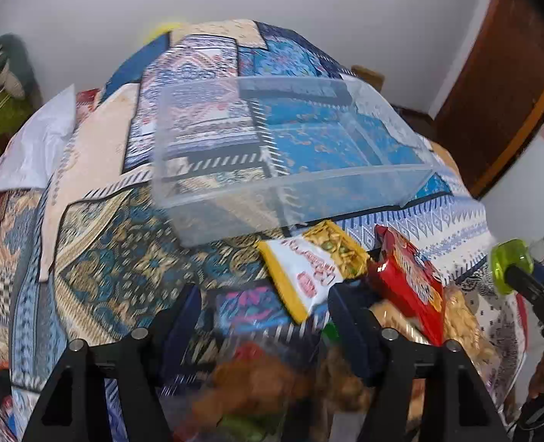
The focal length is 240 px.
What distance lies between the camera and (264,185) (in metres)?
0.148

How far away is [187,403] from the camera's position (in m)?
0.120

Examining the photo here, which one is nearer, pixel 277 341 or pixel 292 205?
pixel 277 341

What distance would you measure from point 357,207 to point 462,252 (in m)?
0.161

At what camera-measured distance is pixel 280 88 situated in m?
0.245

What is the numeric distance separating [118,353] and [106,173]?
0.246 meters

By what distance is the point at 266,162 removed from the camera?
251 mm

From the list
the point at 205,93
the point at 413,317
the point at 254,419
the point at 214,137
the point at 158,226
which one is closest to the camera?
the point at 254,419

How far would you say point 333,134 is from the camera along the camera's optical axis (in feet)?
0.980

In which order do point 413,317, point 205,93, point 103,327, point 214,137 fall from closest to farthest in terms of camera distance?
point 413,317, point 103,327, point 205,93, point 214,137

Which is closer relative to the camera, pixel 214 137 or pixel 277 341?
pixel 277 341

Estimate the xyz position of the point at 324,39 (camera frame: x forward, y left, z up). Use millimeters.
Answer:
(1058, -317, 1073)

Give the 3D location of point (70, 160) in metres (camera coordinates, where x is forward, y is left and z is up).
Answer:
(0.225, 0.273, 0.085)

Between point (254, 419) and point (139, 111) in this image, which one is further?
point (139, 111)

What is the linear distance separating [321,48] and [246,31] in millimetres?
1006

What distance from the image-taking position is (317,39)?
41.65 inches

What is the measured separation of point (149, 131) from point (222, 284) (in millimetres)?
225

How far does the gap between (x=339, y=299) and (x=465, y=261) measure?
23.9 centimetres

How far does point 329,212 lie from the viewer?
213mm

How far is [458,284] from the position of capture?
0.195 meters

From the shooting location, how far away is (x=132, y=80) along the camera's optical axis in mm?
284

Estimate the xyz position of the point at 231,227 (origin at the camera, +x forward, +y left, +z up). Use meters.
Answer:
(0.182, 0.032, -0.005)

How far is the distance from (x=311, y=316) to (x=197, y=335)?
0.285 feet
